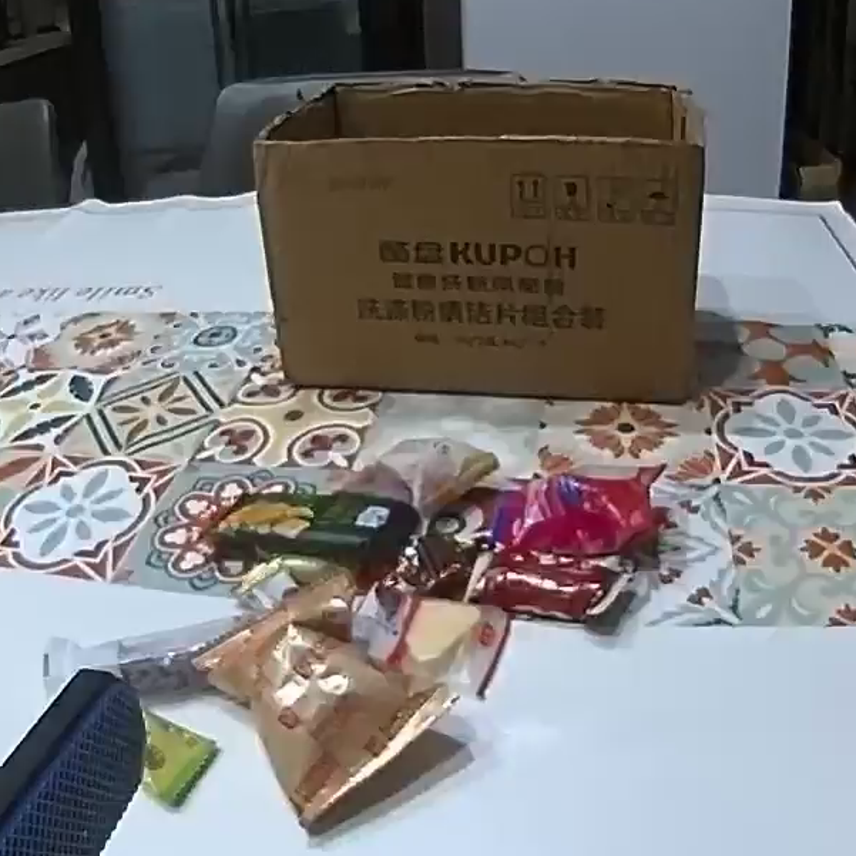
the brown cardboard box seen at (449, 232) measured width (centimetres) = 23
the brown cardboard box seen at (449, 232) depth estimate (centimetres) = 44
